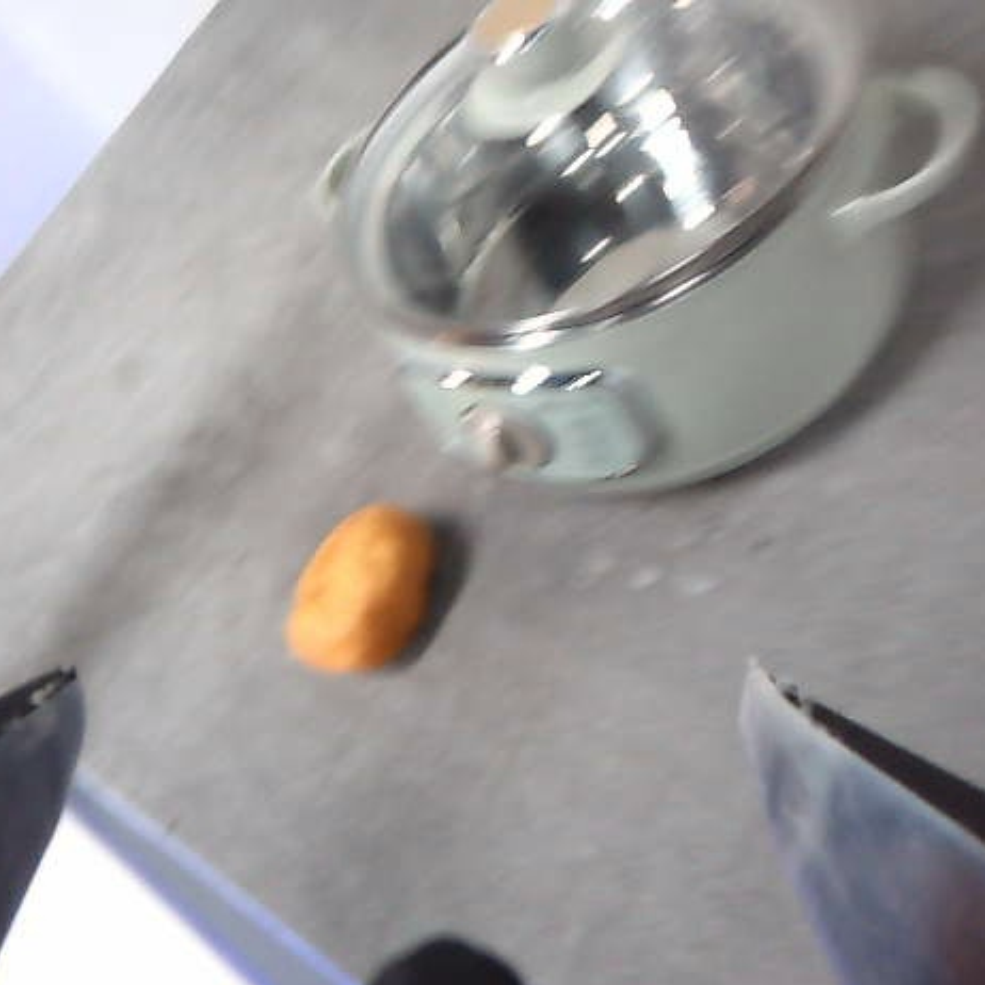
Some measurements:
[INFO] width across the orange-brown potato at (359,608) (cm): 6.4
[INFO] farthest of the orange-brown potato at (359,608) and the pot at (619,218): pot
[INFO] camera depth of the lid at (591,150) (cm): 51.2
